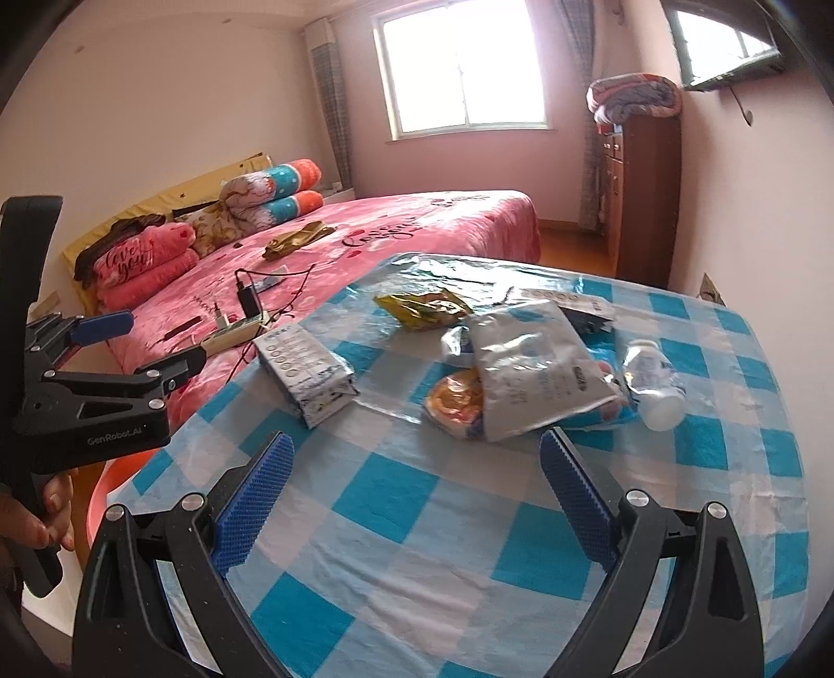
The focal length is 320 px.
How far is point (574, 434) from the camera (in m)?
0.214
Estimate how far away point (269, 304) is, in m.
0.769
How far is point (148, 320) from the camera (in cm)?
93.3
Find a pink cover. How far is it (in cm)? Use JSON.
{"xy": [493, 225], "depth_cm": 108.8}
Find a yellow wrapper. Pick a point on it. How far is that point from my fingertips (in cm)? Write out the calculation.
Where the fingertips would meet: pixel (422, 433), depth ~ 12.9 cm
Yellow wrapper: pixel (438, 309), depth ~ 33.2 cm
Forward = object depth - fingertip depth = 33.2 - 12.9 = 20.3 cm
Right of the fingertips ~ 1.8 cm
Down from the fingertips ~ -7.3 cm
Straight-line distance = sqrt(forward**2 + right**2 + down**2) = sqrt(20.3**2 + 1.8**2 + (-7.3)**2) = 21.6 cm
